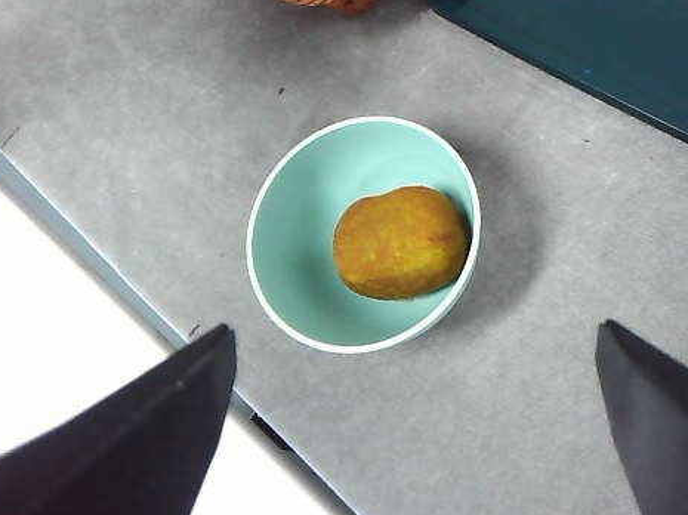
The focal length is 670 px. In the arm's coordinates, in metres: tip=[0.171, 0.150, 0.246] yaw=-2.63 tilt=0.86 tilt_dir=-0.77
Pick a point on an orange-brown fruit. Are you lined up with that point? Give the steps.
Orange-brown fruit: pixel (398, 246)
Spot straight below the gripper: (557, 441)
Offset right in the image ≈ -0.064 m
Offset up in the image ≈ 0.085 m
Image right, in the arm's axes = (cos(yaw), sin(yaw)) = (cos(-2.63), sin(-2.63)) = (-0.872, -0.490)
Image up, in the arm's axes = (-sin(yaw), cos(yaw)) = (0.490, -0.872)
Move = offset right · image right + offset up · image up = -0.064 · (-0.872, -0.490) + 0.085 · (0.490, -0.872) = (0.097, -0.043) m
Goal = tip + move = (0.171, 0.150) + (0.097, -0.043) = (0.268, 0.107) m
Length of the move = √(0.097² + (-0.043)²) = 0.106 m
Lined up (within 0.02 m)? 0.106 ≥ 0.02, so no
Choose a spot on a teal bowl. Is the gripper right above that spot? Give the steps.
Teal bowl: pixel (360, 157)
Spot straight below the gripper: (557, 441)
Offset right in the image ≈ -0.092 m
Offset up in the image ≈ 0.146 m
Image right, in the arm's axes = (cos(yaw), sin(yaw)) = (cos(-2.63), sin(-2.63)) = (-0.872, -0.490)
Image up, in the arm's axes = (-sin(yaw), cos(yaw)) = (0.490, -0.872)
Move = offset right · image right + offset up · image up = -0.092 · (-0.872, -0.490) + 0.146 · (0.490, -0.872) = (0.152, -0.082) m
Goal = tip + move = (0.171, 0.150) + (0.152, -0.082) = (0.323, 0.068) m
Length of the move = √(0.152² + (-0.082)²) = 0.173 m
Lined up (within 0.02 m)? 0.173 ≥ 0.02, so no
